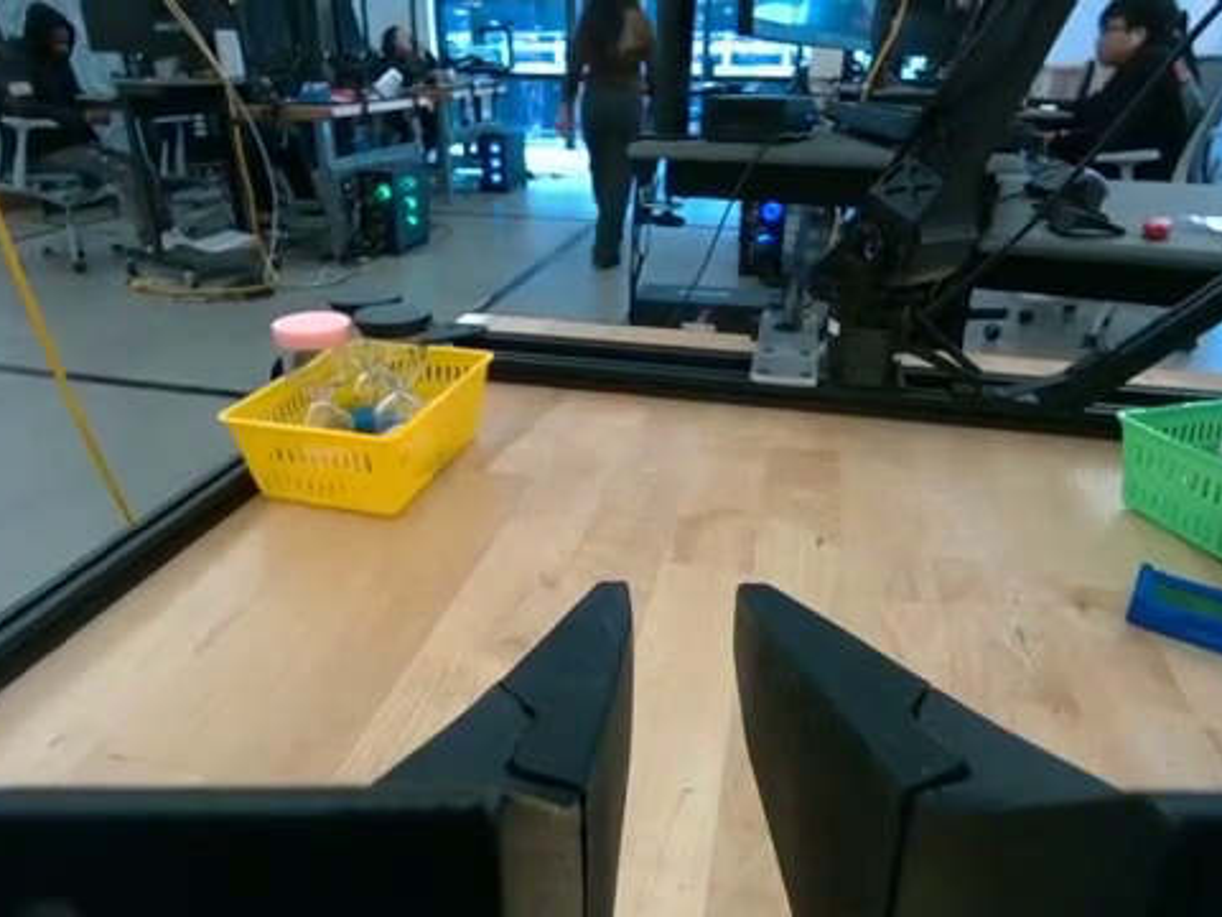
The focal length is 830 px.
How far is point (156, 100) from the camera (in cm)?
366.9
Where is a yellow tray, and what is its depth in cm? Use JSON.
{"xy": [332, 469], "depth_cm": 46.6}
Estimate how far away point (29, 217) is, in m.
4.957
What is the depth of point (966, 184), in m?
0.551
